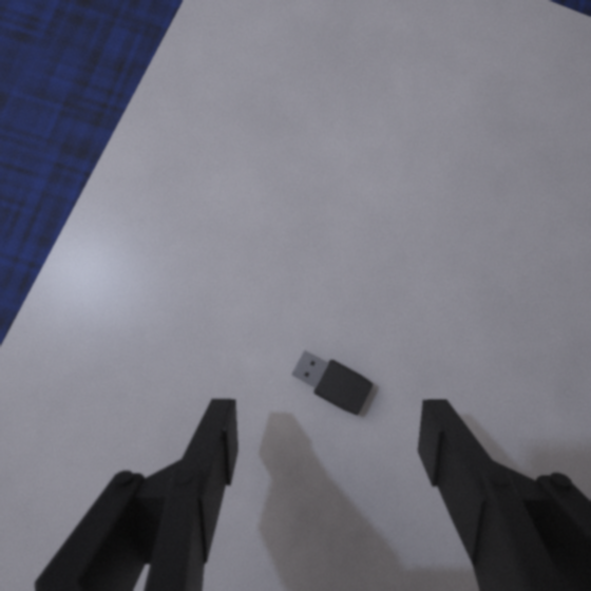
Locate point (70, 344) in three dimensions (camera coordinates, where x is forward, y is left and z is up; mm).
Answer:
(175, 97, -21)

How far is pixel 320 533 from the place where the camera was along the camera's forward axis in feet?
0.552

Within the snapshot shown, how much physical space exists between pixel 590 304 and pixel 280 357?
0.475 feet

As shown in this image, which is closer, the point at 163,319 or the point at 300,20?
the point at 163,319

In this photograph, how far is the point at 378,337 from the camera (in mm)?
181

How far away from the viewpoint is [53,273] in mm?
179

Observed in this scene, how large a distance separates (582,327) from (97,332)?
217 mm

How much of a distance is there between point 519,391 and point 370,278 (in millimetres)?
82

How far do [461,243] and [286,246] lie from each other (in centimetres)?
8.2

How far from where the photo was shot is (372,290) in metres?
0.184

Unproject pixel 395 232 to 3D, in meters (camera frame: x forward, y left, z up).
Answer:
(0.189, -0.046, 0.029)

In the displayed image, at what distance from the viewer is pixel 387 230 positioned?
7.43 inches

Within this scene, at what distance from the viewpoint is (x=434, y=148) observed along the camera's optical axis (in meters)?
0.196

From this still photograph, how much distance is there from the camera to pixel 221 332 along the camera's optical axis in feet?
0.586

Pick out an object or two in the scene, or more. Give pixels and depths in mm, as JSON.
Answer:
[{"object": "USB stick", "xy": [334, 382], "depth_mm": 170}]

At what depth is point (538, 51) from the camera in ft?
0.677

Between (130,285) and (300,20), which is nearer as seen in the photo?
(130,285)
